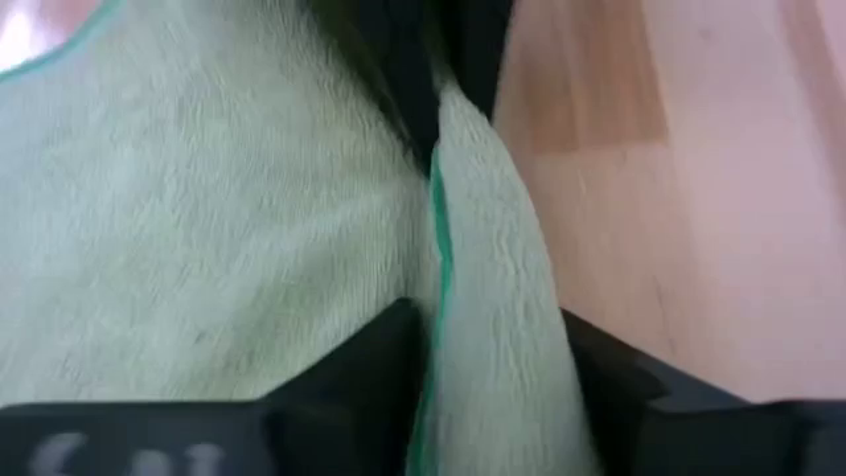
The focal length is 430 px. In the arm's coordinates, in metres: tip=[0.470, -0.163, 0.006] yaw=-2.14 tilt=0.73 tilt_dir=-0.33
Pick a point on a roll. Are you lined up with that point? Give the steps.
Roll: at (489, 329)
Going straight down, the gripper lands at: (466, 317)
Error right in the image ≈ 0.007 m
Error up in the image ≈ -0.006 m
Image right, in the arm's axes = (cos(yaw), sin(yaw)) = (cos(-2.14), sin(-2.14)) = (-0.539, -0.842)
Image up, in the arm's axes = (-sin(yaw), cos(yaw)) = (0.842, -0.539)
Move = error right × image right + error up × image up = 0.007 × (-0.539, -0.842) + (-0.006) × (0.842, -0.539) = (-0.009, -0.003) m
New position = tip + move = (0.470, -0.163) + (-0.009, -0.003) = (0.461, -0.166) m
Length of the move = √((-0.009)² + (-0.003)²) = 0.009 m
Lined up (within 0.02 m)? 0.009 < 0.02, so yes
